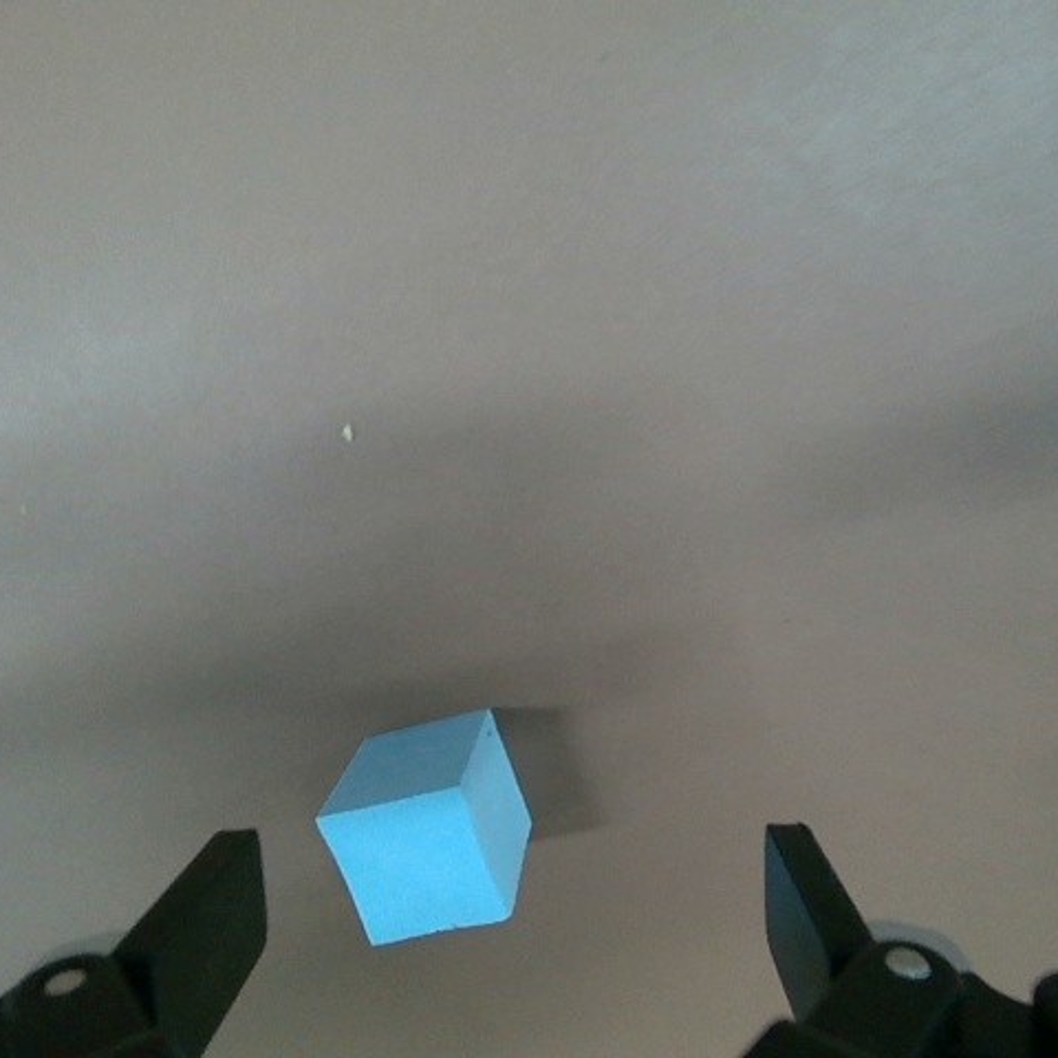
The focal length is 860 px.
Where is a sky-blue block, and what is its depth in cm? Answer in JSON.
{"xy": [426, 821], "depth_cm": 30.4}
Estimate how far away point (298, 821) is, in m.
0.39
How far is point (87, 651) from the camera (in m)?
0.37
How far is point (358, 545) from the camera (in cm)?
34.8
